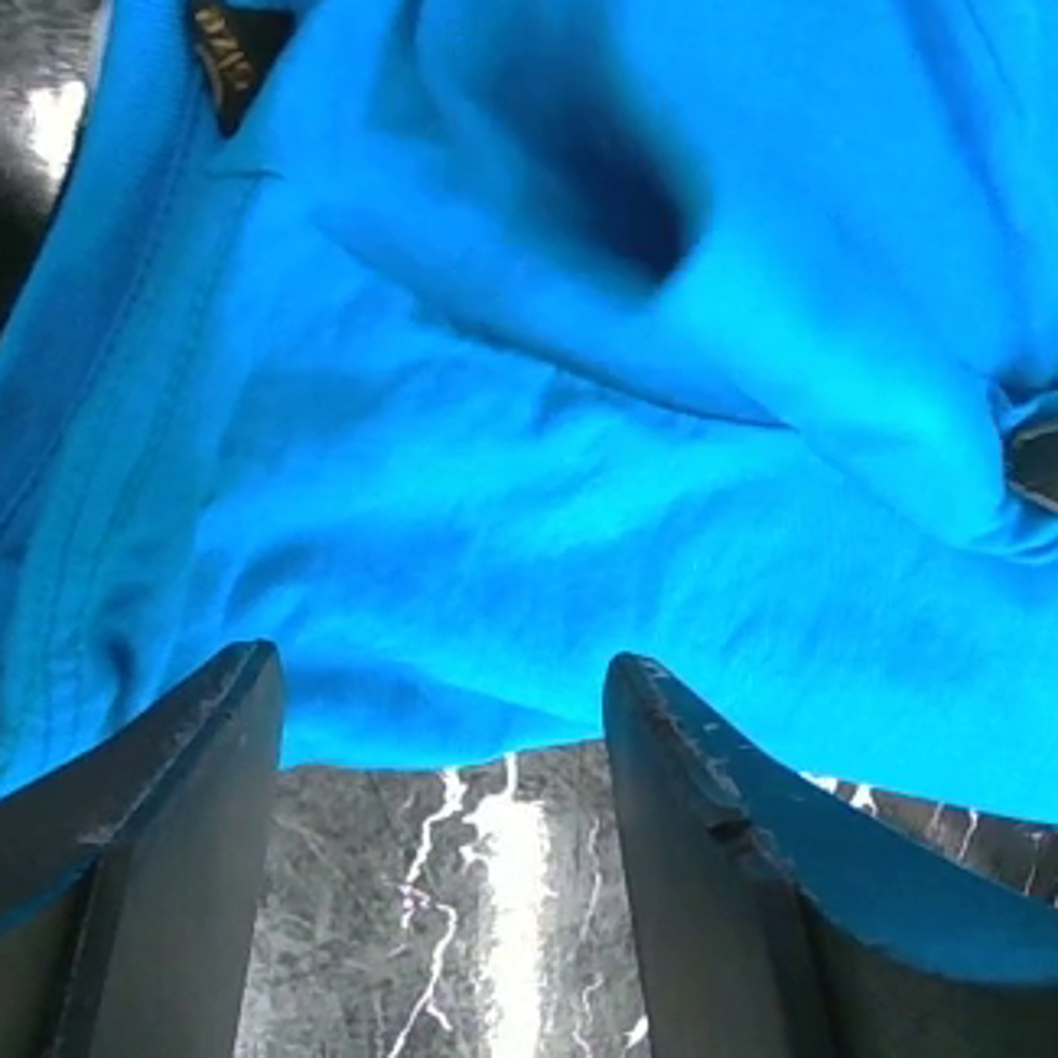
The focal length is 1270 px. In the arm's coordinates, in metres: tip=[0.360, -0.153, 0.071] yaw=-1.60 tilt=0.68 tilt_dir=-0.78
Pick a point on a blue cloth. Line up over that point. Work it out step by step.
Blue cloth: pixel (773, 112)
Where the gripper would land: (296, 547)
Gap right in the image ≈ 0.084 m
Gap up in the image ≈ 0.058 m
Image right, in the arm's axes = (cos(yaw), sin(yaw)) = (cos(-1.60), sin(-1.60)) = (-0.029, -1.000)
Image up, in the arm's axes = (-sin(yaw), cos(yaw)) = (1.000, -0.029)
Move = gap right × image right + gap up × image up = 0.084 × (-0.029, -1.000) + 0.058 × (1.000, -0.029) = (0.056, -0.086) m
New position = tip + move = (0.360, -0.153) + (0.056, -0.086) = (0.416, -0.239) m
Length of the move = √(0.056² + (-0.086)²) = 0.103 m
Already lined up (within 0.02 m)? 0.103 ≥ 0.02, so no
